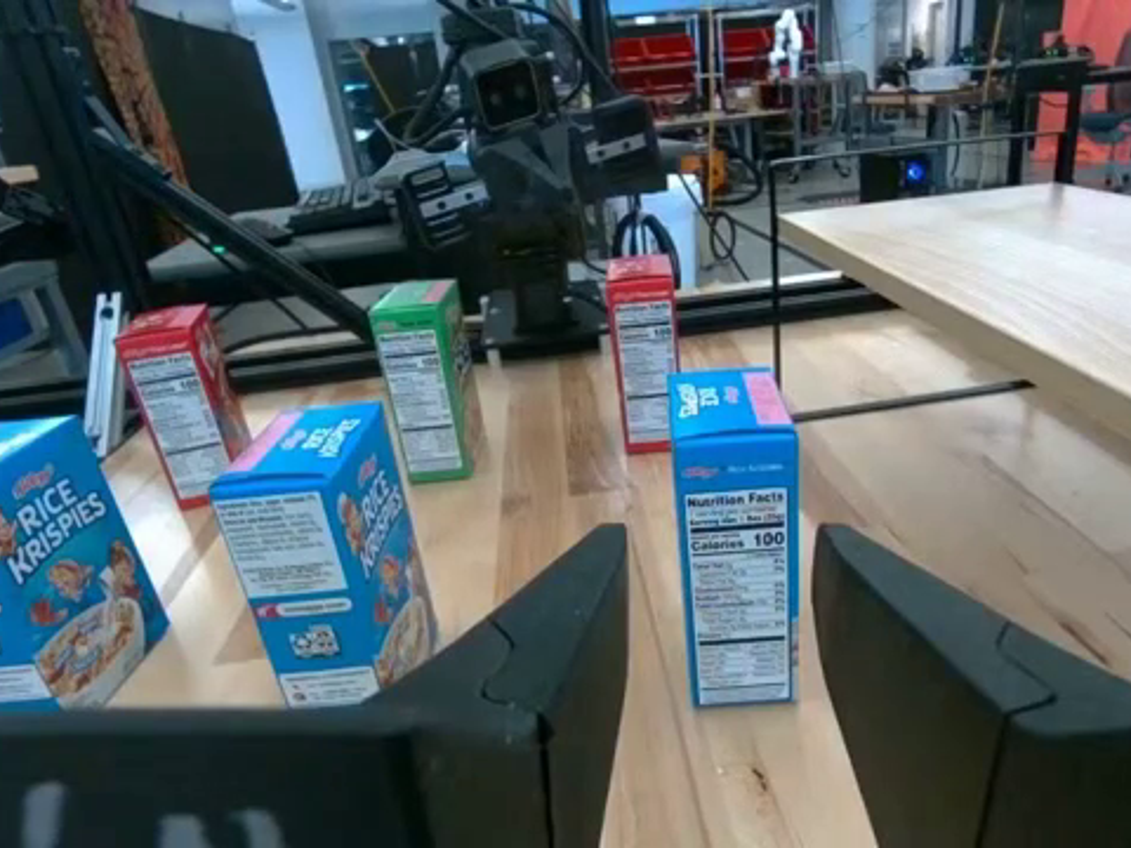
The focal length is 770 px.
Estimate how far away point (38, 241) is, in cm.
84.3
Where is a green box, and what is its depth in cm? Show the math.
Pixel: (415, 316)
Edges: (410, 284), (446, 479)
Size in pixels = √((446 - 410)² + (479 - 284)²) = 198 px
True size ≈ 13.3 cm
Distance from the camera = focal length · true size / size in pixels = 770 · 13.3 / 198 = 51.7 cm
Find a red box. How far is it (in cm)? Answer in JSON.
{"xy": [163, 345], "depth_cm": 48.2}
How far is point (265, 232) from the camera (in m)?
1.098
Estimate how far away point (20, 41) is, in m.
0.608
